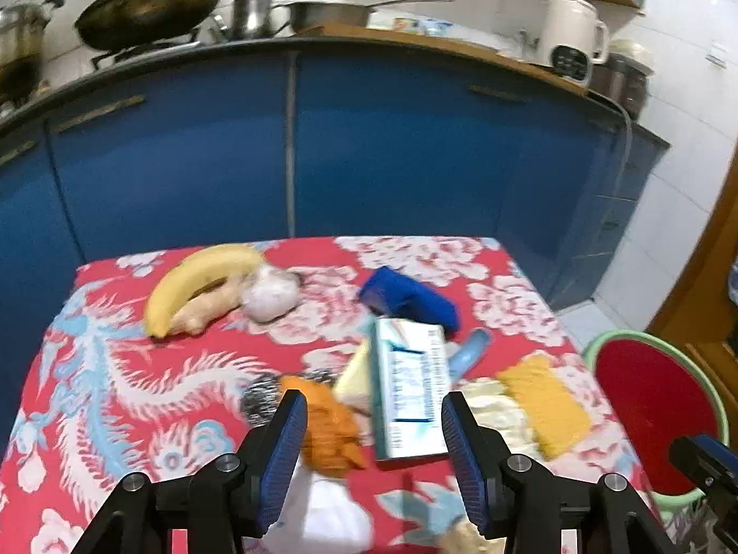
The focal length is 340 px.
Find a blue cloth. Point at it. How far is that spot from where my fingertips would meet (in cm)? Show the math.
Where the fingertips would meet: pixel (376, 399), depth ≈ 13.1 cm
Blue cloth: pixel (389, 291), depth ≈ 27.5 cm
Forward = object depth - fingertip depth = 27.5 - 13.1 = 14.4 cm
Right of the fingertips ≈ 1.0 cm
Down from the fingertips ≈ -5.1 cm
Total distance = sqrt(forward^2 + right^2 + down^2) = sqrt(14.4^2 + 1.0^2 + (-5.1)^2) = 15.3 cm
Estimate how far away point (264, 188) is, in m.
0.48
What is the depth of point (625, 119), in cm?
59.2
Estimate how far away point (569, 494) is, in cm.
6.3
